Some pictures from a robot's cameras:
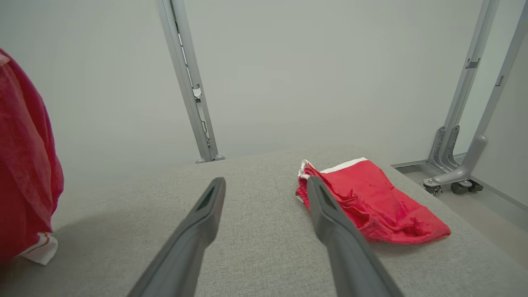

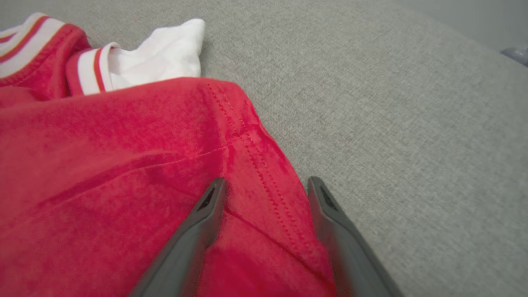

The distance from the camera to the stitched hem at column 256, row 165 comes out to 104 mm.
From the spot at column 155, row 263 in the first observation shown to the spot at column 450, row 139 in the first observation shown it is 1158 mm.
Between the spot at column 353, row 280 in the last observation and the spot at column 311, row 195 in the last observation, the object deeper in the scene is the spot at column 311, row 195 in the last observation.
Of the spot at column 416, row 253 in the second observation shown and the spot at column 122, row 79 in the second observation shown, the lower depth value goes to the spot at column 416, row 253 in the second observation shown.
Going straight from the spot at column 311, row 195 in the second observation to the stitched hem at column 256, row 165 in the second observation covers 31 mm.
